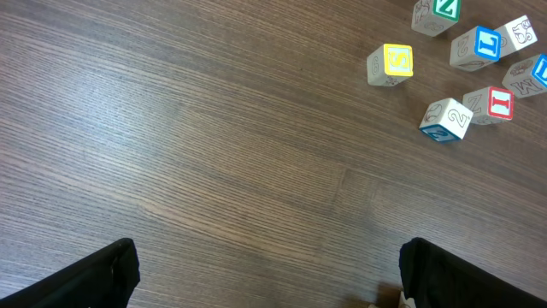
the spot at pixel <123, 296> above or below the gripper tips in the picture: below
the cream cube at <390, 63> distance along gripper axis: 7.6 inches
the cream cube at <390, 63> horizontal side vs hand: right
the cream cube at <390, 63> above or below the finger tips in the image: above
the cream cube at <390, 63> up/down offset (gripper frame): up by 1.4 inches
